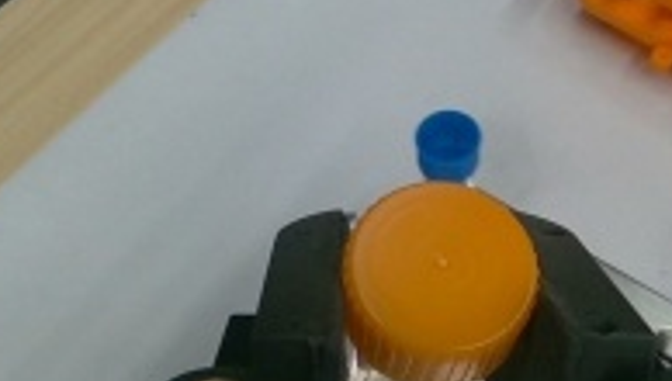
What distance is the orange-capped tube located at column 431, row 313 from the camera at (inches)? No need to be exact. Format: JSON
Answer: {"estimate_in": 3}
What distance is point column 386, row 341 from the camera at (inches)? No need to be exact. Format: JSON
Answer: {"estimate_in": 3}
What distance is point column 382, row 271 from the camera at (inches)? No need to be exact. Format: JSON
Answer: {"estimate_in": 4}
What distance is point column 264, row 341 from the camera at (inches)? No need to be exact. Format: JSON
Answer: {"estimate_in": 3}
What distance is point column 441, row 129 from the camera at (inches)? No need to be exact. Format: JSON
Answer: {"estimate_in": 7}
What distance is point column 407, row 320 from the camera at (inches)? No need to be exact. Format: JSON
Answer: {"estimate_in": 3}
